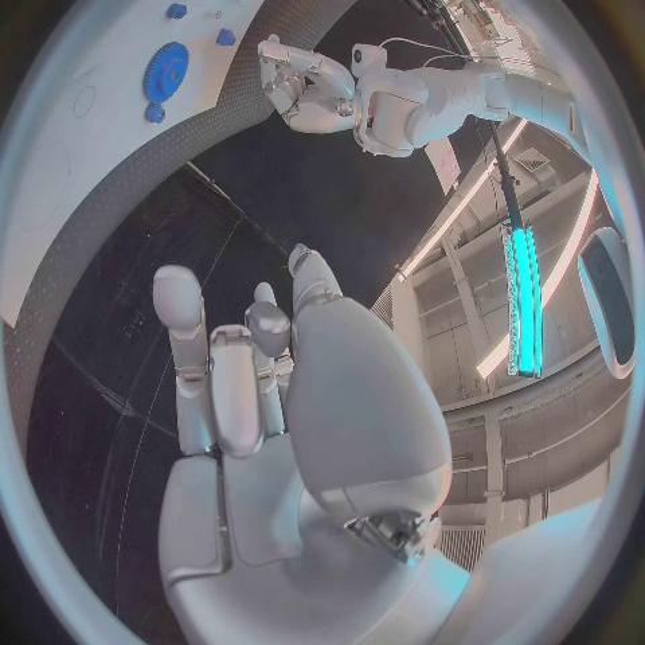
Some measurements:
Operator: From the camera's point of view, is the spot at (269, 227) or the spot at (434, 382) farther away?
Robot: Of the spot at (434, 382) and the spot at (269, 227), the one farther from the camera is the spot at (434, 382).
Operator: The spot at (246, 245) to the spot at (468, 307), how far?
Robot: The actual distance between the spot at (246, 245) and the spot at (468, 307) is close to 2.47 m.
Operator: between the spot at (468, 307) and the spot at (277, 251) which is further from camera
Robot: From the camera's viewpoint, the farther of the spot at (468, 307) and the spot at (277, 251) is the spot at (468, 307).
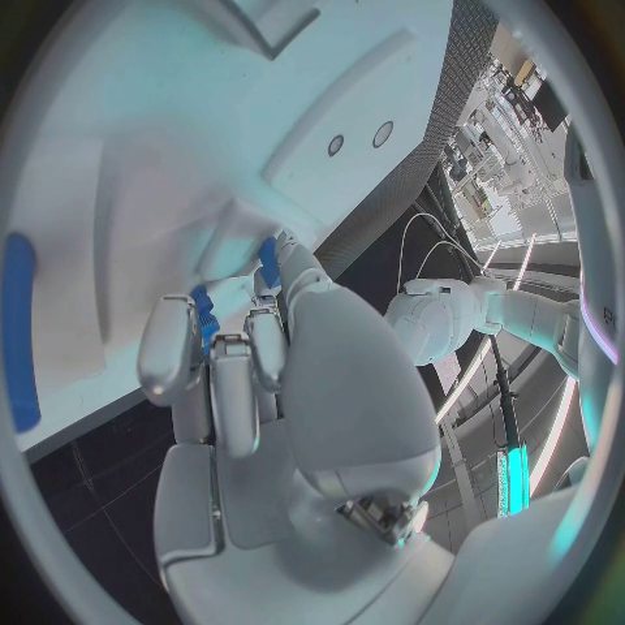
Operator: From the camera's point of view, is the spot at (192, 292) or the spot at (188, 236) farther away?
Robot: Of the spot at (188, 236) and the spot at (192, 292), the one farther from the camera is the spot at (192, 292).
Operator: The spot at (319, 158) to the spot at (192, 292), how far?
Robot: The actual distance between the spot at (319, 158) and the spot at (192, 292) is close to 0.12 m.
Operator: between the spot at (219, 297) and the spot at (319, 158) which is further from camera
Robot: From the camera's viewpoint, the farther of the spot at (219, 297) and the spot at (319, 158) is the spot at (219, 297).
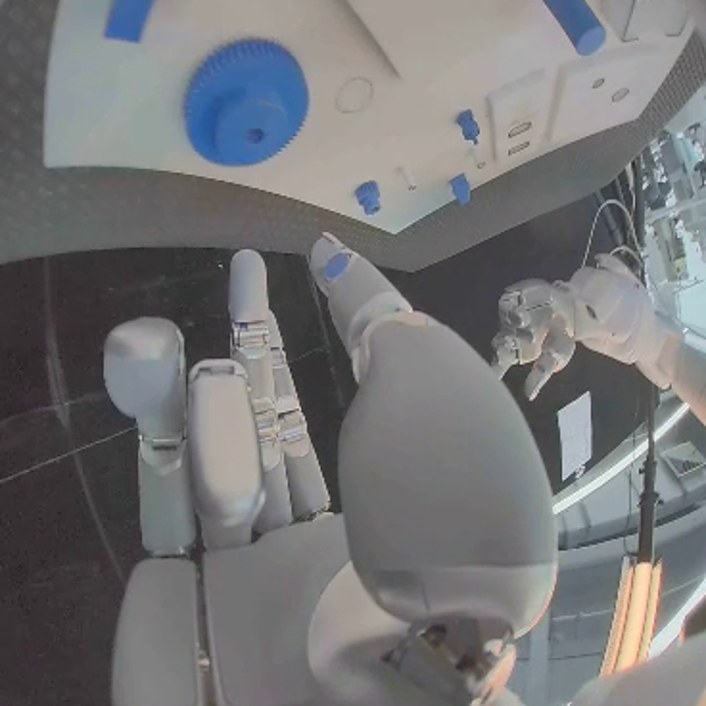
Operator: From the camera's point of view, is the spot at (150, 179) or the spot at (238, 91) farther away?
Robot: Of the spot at (238, 91) and the spot at (150, 179), the one farther from the camera is the spot at (150, 179).
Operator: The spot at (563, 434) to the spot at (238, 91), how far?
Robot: The actual distance between the spot at (563, 434) and the spot at (238, 91) is close to 1.42 m.
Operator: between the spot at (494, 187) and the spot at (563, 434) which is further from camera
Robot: From the camera's viewpoint, the farther of the spot at (494, 187) and the spot at (563, 434) is the spot at (563, 434).
